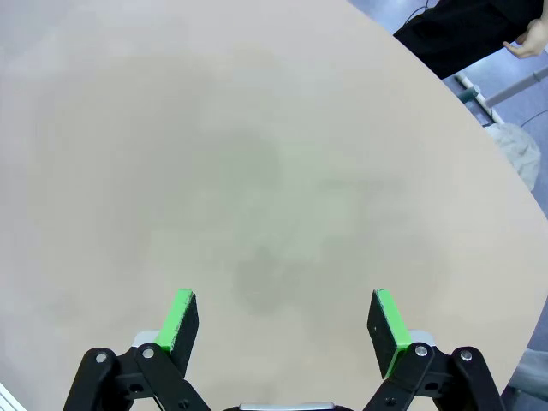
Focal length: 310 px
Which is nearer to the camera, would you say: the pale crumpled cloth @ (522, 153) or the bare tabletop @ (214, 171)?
The bare tabletop.
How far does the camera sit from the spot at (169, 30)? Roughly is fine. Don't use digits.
Twenty-seven centimetres.
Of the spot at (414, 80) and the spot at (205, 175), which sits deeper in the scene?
The spot at (414, 80).
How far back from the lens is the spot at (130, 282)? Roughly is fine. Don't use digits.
Twenty-four centimetres.
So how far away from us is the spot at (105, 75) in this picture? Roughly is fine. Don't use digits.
Twenty-five centimetres.
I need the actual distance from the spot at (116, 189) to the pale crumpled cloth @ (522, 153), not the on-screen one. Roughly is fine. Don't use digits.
One hundred seventeen centimetres.
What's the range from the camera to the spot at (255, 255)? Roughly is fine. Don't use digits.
Twenty-six centimetres.
